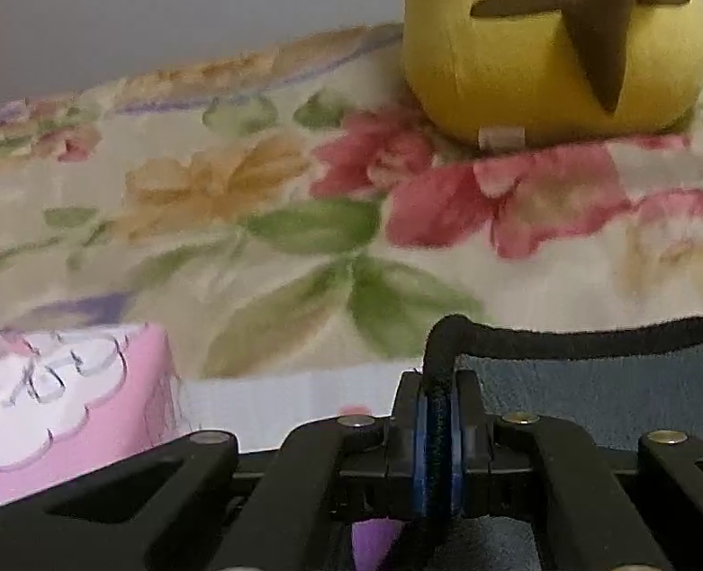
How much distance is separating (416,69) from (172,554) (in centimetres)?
43.8

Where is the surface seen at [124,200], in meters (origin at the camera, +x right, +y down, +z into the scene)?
(-0.169, -0.060, 0.474)

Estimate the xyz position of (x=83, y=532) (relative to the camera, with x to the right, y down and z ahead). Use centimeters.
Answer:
(-3.2, 2.9, 7.0)

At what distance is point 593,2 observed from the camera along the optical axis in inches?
13.58

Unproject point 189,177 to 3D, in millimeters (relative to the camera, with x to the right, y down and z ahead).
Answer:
(-123, -79, 490)

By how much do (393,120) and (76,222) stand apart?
0.251 meters

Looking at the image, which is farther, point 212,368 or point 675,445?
point 212,368

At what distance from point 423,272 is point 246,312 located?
93mm

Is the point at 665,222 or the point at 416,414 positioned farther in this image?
the point at 665,222

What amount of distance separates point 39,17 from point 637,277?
58.08 inches

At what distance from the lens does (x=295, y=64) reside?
2.098 ft

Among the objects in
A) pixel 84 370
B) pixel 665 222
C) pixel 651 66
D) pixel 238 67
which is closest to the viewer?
pixel 84 370

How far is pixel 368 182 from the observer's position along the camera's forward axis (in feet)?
1.457

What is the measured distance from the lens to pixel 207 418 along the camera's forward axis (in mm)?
248

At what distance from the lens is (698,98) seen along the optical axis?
1.495 feet

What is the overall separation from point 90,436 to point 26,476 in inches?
0.85

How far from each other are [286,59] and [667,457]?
637 millimetres

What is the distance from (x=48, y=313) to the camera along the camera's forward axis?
1.201 ft

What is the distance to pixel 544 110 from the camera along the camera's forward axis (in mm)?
403

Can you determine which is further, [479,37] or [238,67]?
[238,67]

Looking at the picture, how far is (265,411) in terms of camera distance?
248mm

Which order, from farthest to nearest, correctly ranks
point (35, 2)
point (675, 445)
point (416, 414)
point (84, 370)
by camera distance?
1. point (35, 2)
2. point (84, 370)
3. point (416, 414)
4. point (675, 445)

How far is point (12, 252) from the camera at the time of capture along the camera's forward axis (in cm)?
42.3
